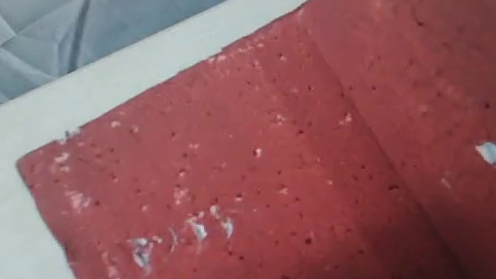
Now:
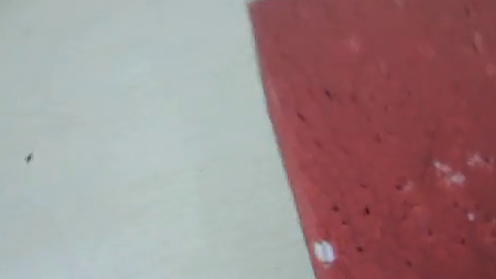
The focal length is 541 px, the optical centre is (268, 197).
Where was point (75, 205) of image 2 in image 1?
out of view
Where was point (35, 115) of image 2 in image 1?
out of view
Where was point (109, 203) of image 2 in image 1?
out of view
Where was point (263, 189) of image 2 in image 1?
out of view
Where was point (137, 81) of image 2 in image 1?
out of view
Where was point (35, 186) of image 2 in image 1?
out of view
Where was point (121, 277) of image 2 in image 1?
out of view
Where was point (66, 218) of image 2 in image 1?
out of view
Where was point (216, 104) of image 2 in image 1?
out of view
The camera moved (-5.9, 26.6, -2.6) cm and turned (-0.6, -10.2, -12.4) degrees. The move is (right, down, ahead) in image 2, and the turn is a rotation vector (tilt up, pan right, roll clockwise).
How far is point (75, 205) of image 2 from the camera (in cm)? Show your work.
Same point in image 1: out of view, so can't triangulate
Depth by eye ≈ 21.9 cm
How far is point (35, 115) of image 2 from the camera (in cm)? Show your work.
Same point in image 1: out of view, so can't triangulate
Depth by eye ≈ 23.6 cm
